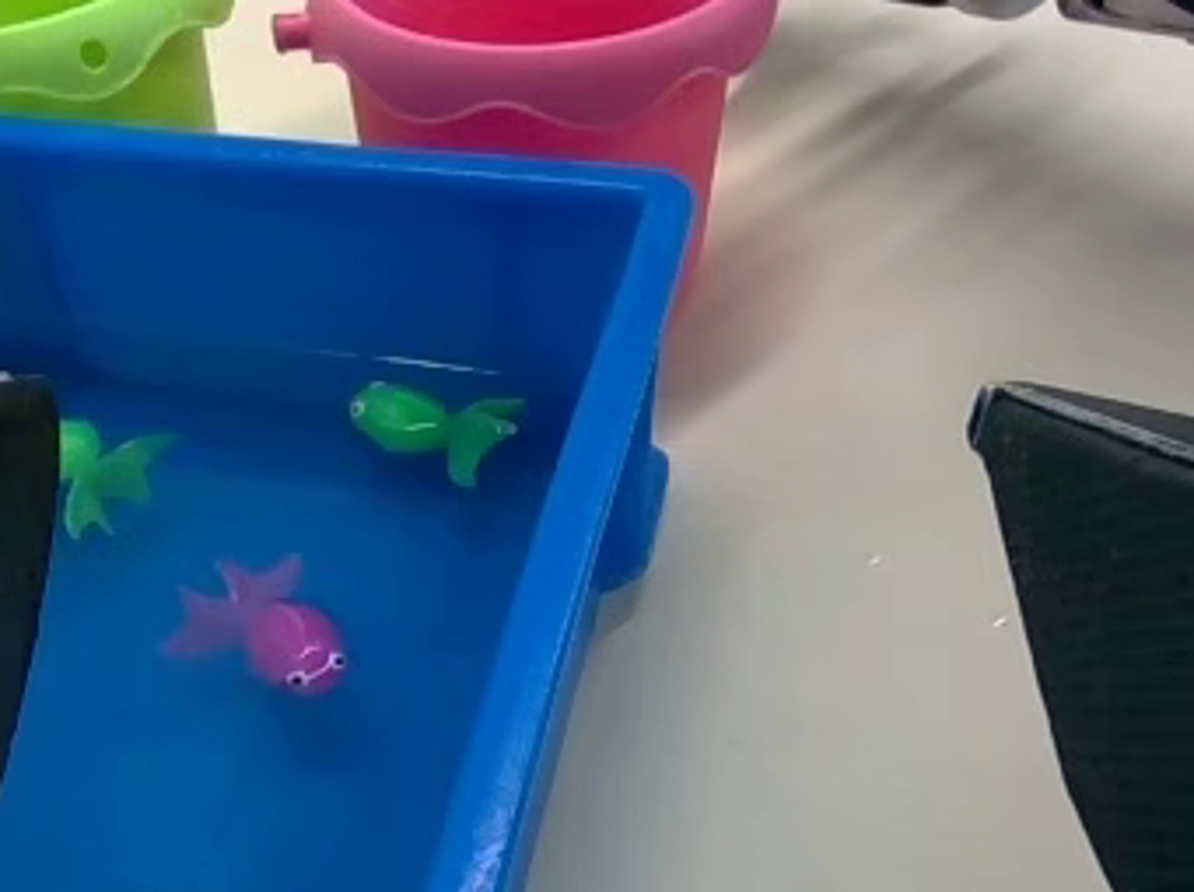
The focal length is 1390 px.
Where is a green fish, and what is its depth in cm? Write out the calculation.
Position in the image: (400, 418)
Edges: (359, 425), (498, 443)
Size in the image = sqrt((498 - 359)**2 + (443 - 425)**2) = 140 px
True size ~ 3.3 cm
Depth = focal length * true size / size in the image = 1390 * 3.3 / 140 = 32.8 cm
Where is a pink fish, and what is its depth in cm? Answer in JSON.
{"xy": [292, 645], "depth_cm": 27.5}
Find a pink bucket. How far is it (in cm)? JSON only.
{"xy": [551, 5], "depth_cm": 38.4}
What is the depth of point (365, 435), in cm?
32.8
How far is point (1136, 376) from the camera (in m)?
0.345
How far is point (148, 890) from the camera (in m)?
0.246
